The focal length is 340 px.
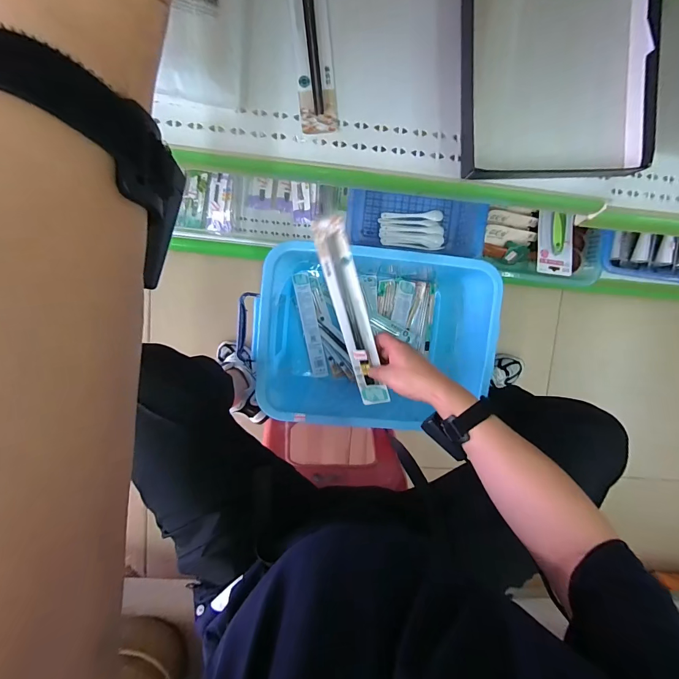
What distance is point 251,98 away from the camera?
41.3cm

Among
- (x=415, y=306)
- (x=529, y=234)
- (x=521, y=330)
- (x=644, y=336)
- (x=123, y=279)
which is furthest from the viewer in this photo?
(x=644, y=336)

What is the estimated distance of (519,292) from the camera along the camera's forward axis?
1074 mm

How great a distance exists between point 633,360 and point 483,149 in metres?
1.367

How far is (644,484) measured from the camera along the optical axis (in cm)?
137.8

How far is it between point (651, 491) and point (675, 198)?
54.64 inches

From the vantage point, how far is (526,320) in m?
1.084

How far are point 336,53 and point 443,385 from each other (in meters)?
0.433

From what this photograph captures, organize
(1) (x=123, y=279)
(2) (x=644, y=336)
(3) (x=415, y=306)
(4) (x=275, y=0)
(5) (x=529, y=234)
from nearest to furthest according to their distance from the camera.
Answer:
(1) (x=123, y=279) < (4) (x=275, y=0) < (5) (x=529, y=234) < (3) (x=415, y=306) < (2) (x=644, y=336)

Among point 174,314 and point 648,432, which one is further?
point 648,432

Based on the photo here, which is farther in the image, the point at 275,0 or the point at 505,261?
the point at 505,261

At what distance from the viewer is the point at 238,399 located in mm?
816

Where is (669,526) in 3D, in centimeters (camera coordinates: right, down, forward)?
(126.8, 71.7, 132.3)

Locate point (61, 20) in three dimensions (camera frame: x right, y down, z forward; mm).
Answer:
(-85, -98, 106)

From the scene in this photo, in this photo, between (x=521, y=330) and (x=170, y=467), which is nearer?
(x=170, y=467)

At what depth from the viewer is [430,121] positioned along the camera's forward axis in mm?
433

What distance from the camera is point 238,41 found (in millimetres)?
402

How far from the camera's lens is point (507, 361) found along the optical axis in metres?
1.005

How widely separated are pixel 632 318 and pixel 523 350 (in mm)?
619

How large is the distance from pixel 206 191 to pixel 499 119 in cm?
59.7

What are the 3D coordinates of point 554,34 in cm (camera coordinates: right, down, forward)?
(26.3, -37.2, 42.1)

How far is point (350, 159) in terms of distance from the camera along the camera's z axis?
433mm

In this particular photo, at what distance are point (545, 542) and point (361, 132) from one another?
1.685ft
